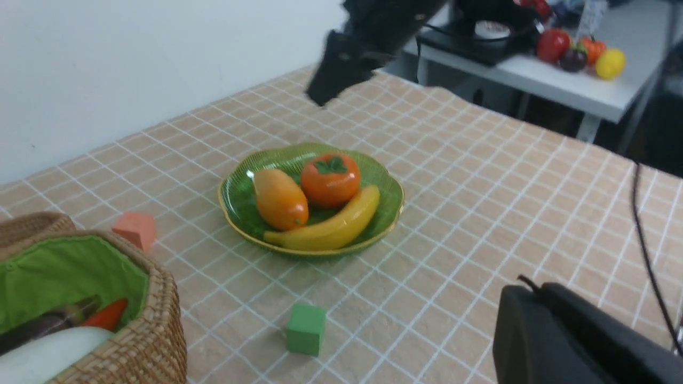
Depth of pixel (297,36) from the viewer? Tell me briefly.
Roughly 41.3in from the viewpoint.
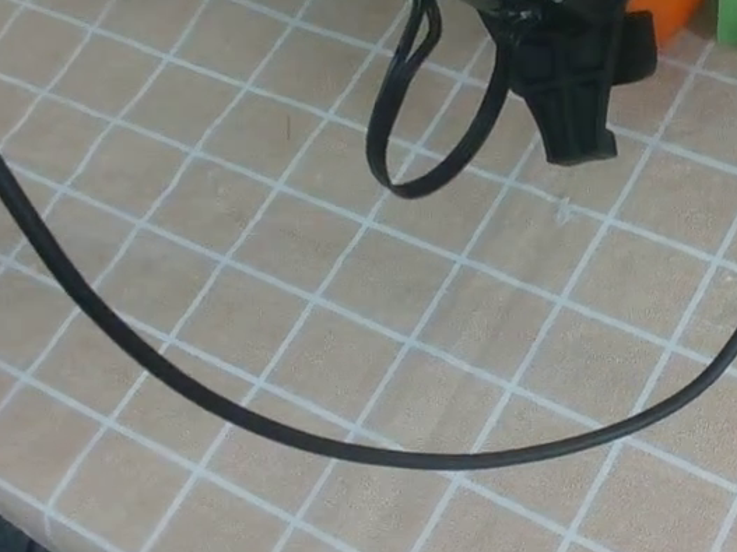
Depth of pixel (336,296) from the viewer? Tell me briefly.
Roughly 20.8in from the viewpoint.
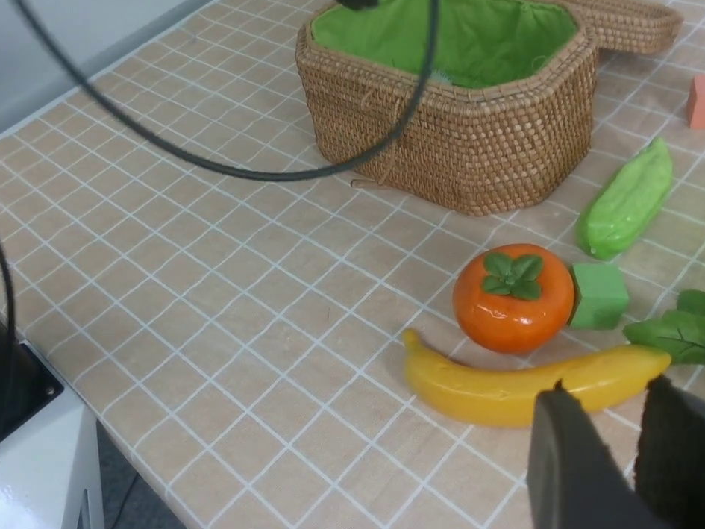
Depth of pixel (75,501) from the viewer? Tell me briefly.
Roughly 21.7in from the viewpoint.
